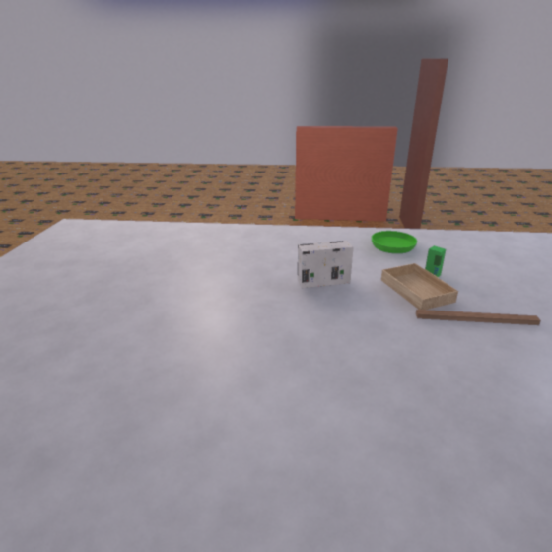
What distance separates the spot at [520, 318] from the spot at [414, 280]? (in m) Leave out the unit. 0.211
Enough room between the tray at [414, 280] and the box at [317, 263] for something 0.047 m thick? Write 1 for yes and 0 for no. 1
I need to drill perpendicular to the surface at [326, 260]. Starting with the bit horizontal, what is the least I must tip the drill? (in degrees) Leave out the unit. 0
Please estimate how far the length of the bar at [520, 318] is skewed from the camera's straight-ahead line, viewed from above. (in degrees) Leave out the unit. 83
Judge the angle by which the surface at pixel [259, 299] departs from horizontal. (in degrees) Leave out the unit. 0
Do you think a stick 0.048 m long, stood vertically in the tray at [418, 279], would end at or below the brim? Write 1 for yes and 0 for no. 0
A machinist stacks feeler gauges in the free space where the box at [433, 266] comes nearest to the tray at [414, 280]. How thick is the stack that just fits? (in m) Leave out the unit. 0.015
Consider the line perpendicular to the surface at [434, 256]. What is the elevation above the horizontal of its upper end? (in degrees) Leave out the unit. 0
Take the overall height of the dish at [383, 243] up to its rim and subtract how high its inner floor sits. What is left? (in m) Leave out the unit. 0.015
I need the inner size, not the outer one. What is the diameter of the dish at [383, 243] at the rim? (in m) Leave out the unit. 0.106
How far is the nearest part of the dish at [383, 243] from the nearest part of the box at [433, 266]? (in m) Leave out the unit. 0.093
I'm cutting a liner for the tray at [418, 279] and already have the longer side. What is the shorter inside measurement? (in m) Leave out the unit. 0.079
